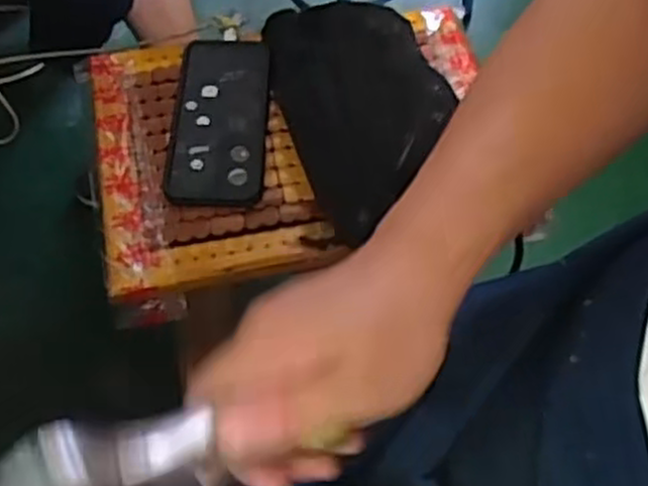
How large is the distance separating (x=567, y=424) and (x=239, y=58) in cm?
44.5

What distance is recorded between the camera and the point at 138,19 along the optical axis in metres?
0.980

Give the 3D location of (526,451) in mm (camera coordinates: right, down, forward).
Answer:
(107, 110, 441)

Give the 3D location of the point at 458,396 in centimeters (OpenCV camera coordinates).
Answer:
(7.2, 8.1, 43.8)

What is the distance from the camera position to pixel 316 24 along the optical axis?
27.36 inches

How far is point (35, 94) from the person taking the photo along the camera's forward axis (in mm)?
1270

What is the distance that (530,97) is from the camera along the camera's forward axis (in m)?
0.397

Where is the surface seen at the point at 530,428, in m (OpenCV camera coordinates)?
(0.110, 0.098, 0.442)

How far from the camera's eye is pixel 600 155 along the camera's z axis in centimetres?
39.6

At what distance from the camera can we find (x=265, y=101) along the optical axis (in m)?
0.673

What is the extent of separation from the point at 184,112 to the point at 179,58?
79 millimetres

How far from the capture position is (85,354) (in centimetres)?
113.2

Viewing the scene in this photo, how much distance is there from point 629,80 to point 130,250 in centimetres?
38.7

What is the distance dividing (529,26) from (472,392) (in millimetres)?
196

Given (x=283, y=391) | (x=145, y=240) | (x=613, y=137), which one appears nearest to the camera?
(x=283, y=391)

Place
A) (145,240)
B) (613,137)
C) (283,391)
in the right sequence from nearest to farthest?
(283,391) < (613,137) < (145,240)

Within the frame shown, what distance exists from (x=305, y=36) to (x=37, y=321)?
2.136ft

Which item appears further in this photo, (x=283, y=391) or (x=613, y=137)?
(x=613, y=137)

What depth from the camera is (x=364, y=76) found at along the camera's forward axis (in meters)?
0.639

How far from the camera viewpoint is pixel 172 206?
2.074 feet

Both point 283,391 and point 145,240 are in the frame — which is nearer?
point 283,391

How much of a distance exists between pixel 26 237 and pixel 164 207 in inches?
29.22
